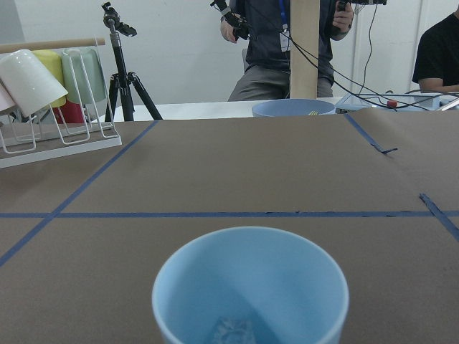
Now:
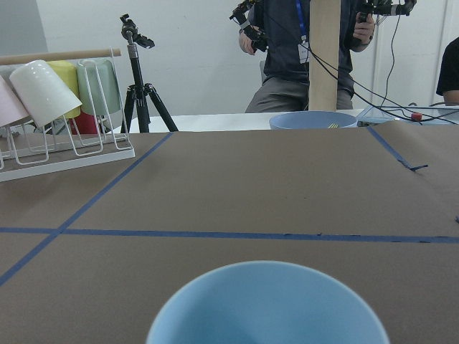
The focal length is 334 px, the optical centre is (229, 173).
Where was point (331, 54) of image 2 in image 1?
[311, 42]
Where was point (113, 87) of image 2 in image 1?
[98, 75]
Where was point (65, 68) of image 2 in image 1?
[50, 57]
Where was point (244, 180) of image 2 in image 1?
[228, 165]
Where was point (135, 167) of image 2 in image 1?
[123, 154]
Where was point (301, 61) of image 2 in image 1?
[282, 49]
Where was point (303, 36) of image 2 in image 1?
[285, 25]
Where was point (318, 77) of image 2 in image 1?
[299, 66]
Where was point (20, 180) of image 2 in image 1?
[9, 169]
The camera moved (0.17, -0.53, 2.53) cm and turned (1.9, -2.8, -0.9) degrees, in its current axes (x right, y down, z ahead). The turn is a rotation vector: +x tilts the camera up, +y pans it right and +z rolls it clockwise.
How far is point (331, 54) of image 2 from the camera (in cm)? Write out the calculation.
Match in image 1: (311, 42)
Lens distortion: small
Corrected for the turn = (311, 42) rotated by (-1.9, 2.8, 0.9) degrees = (329, 54)
Disparity in x = 329 − 331 = -2 px, too small to triangulate
Depth ≈ 115.9 cm
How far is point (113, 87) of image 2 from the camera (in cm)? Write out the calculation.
Match in image 1: (98, 75)
Lens distortion: small
Corrected for the turn = (98, 75) rotated by (-1.9, 2.8, 0.9) degrees = (119, 87)
Disparity in x = 119 − 113 = 6 px, too small to triangulate
Depth ≈ 57.8 cm
